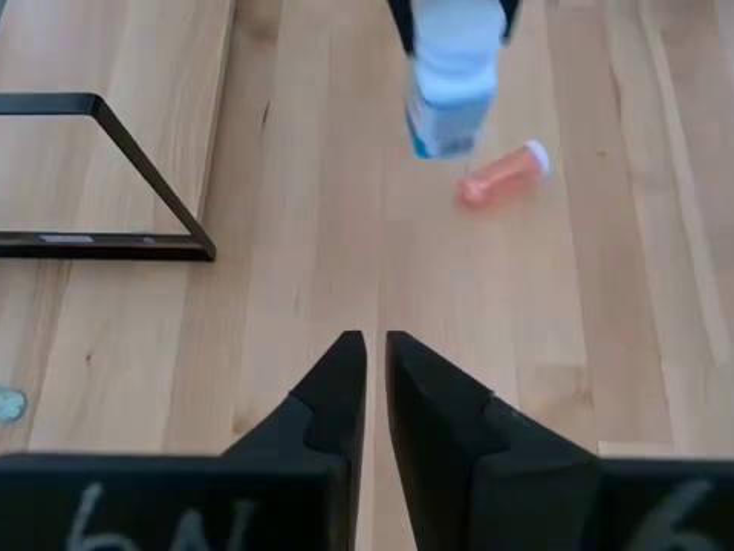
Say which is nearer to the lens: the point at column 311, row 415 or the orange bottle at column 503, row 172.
the point at column 311, row 415

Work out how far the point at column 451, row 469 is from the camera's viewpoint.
6.8 centimeters

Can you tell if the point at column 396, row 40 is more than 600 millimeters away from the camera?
no

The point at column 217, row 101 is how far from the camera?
37.0 centimeters

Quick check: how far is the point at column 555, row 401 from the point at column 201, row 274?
26.2 centimeters

